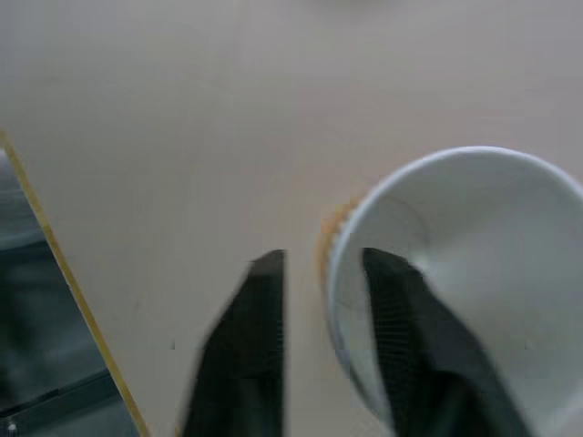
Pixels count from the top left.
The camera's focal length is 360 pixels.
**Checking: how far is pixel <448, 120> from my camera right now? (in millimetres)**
173 millimetres

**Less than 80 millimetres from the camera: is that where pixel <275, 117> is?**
nope

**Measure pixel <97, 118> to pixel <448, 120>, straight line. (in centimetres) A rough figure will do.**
16 centimetres

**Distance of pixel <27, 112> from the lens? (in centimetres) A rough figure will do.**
15 centimetres

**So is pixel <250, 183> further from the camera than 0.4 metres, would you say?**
nope

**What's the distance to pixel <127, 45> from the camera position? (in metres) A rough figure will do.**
0.15 metres

